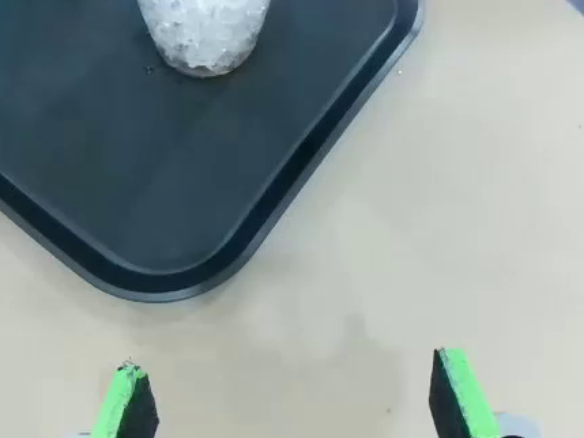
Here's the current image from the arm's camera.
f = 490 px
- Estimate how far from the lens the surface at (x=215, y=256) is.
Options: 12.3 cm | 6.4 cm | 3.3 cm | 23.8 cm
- 23.8 cm
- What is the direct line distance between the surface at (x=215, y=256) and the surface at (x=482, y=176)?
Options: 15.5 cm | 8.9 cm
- 15.5 cm
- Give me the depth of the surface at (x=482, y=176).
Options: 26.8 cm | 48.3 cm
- 26.8 cm
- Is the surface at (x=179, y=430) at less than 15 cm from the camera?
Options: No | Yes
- No
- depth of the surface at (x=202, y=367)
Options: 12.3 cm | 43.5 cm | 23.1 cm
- 23.1 cm
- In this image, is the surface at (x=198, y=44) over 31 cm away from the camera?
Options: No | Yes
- No
